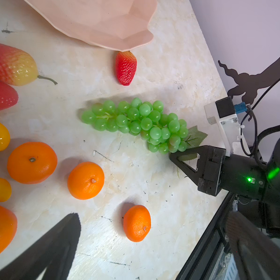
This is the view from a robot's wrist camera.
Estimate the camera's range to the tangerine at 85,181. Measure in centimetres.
18.3 cm.
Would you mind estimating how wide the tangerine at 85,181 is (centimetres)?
4.0 cm.
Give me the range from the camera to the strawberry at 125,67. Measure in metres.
0.269 m.
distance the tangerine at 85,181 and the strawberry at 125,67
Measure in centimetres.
18.3 cm.
